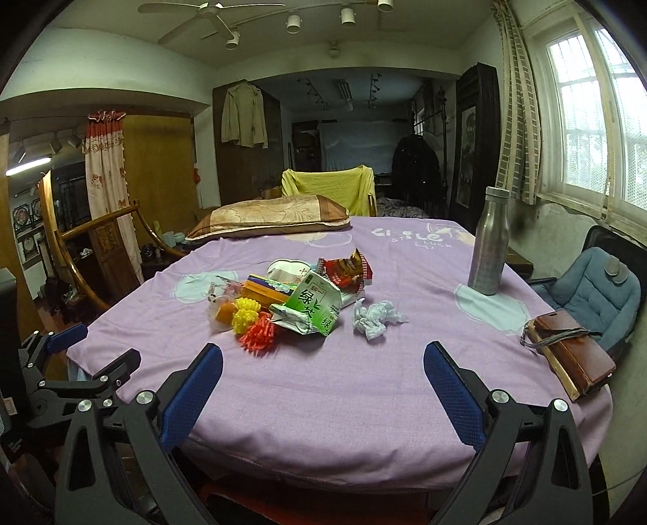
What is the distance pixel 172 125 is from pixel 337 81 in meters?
2.524

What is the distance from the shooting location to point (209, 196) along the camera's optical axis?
2.562 metres

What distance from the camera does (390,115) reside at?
4.315 m

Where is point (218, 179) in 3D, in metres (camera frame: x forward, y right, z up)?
(2.470, -1.207, 1.085)

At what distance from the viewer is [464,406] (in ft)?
0.223

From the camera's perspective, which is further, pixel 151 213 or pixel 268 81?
pixel 268 81

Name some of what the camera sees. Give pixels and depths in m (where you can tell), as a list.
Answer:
- red snack wrapper (348, 271): 0.424 m
- steel bottle (489, 242): 0.397 m
- crushed green tea carton (313, 305): 0.374 m
- crumpled tissue (374, 317): 0.348 m
- brown wallet (574, 355)

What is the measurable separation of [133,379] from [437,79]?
362.8cm

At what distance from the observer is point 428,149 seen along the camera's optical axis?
2.242m

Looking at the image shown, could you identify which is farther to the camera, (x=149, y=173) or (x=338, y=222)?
(x=149, y=173)

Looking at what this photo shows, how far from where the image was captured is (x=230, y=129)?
212.3cm

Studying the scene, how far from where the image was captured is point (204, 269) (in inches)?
23.75

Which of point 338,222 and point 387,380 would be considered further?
point 338,222

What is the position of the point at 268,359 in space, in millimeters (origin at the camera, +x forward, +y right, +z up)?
(312, -76, -111)

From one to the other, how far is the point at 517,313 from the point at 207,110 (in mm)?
3083

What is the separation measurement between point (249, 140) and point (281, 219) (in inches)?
74.92

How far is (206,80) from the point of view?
1830mm

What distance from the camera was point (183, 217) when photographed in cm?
233.8
